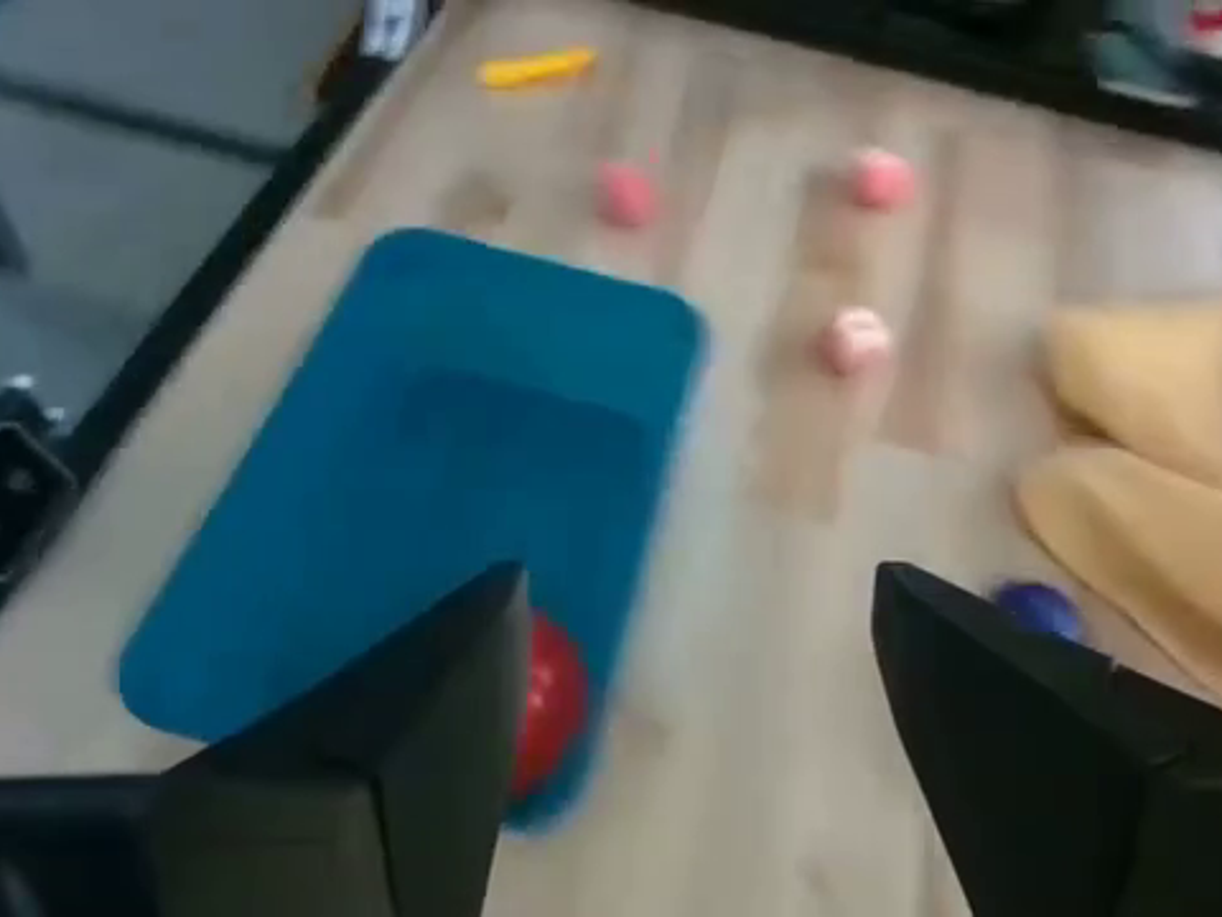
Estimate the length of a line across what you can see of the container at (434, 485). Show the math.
Physical size ≈ 13.9 cm
Opposite edges: (239, 463), (639, 572)
Size in pixels = √((639 − 239)² + (572 − 463)²) = 415 px
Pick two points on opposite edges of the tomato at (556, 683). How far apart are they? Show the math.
Physical size ≈ 4.3 cm
Opposite edges: (544, 781), (564, 629)
Size in pixels = √((564 − 544)² + (781 − 629)²) = 153 px
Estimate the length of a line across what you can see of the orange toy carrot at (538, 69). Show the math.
Physical size ≈ 7.0 cm
Opposite edges: (477, 80), (597, 59)
Size in pixels = √((597 − 477)² + (80 − 59)²) = 122 px
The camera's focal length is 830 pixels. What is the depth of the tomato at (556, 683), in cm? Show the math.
Distance = focal length × physical size / size in pixels = 830 × 4.3 / 153 = 23.3 cm
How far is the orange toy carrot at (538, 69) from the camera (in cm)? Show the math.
Distance = focal length × physical size / size in pixels = 830 × 7.0 / 122 = 47.6 cm
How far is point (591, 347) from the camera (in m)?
0.316
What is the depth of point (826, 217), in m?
0.426
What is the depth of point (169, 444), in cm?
31.8
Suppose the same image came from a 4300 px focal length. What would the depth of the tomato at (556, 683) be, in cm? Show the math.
Distance = focal length × physical size / size in pixels = 4300 × 4.3 / 153 = 120.8 cm
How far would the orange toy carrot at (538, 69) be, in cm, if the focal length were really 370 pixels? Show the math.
Distance = focal length × physical size / size in pixels = 370 × 7.0 / 122 = 21.2 cm
